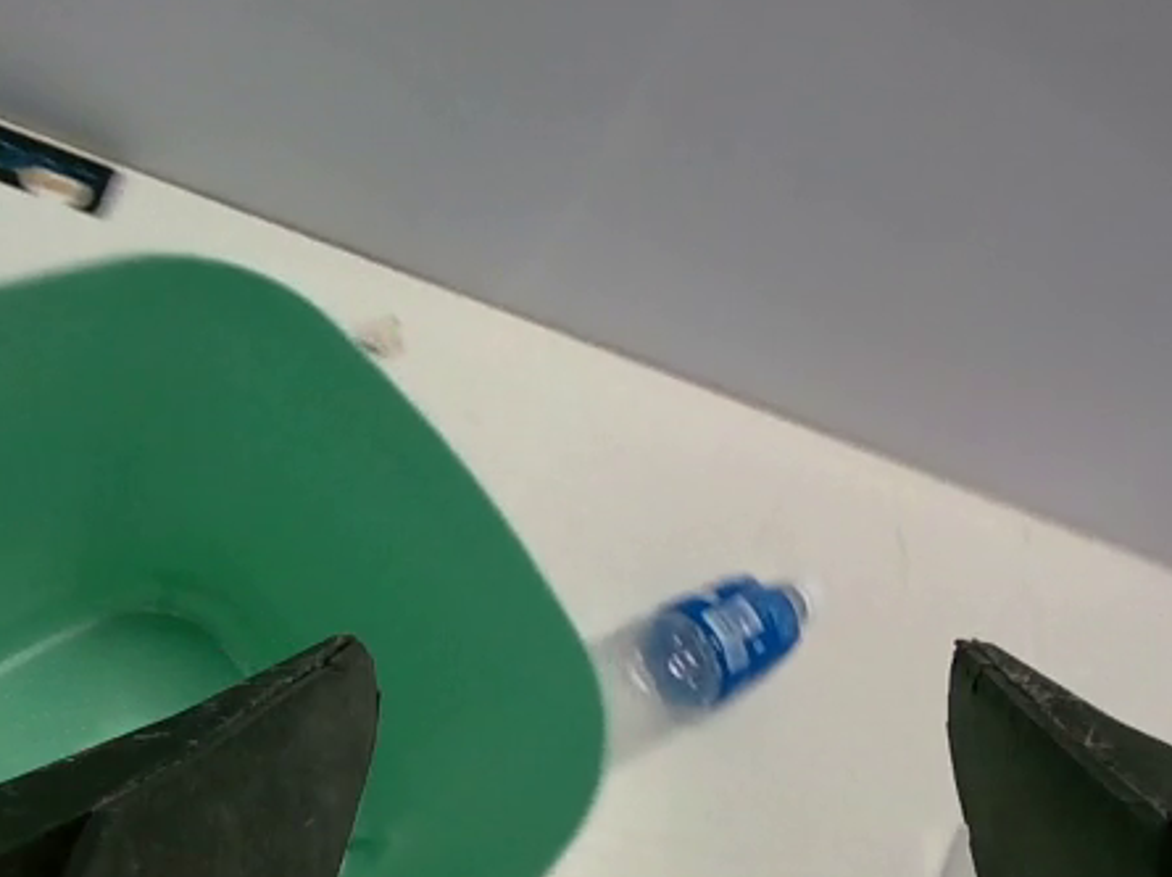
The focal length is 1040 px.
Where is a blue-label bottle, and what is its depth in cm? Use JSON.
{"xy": [709, 643], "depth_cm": 56.1}
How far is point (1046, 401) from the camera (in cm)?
69.1
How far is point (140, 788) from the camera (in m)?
0.088
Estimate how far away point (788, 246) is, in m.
0.580
